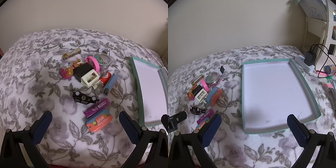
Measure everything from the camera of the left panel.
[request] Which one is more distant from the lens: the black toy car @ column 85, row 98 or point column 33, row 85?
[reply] point column 33, row 85
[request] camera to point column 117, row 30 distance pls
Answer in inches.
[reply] 16.7 in
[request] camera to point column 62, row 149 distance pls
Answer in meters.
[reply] 0.153 m
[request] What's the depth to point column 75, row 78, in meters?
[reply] 0.261 m
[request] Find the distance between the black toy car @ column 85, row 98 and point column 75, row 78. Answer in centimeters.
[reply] 8.7 cm
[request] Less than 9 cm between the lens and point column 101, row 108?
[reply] no
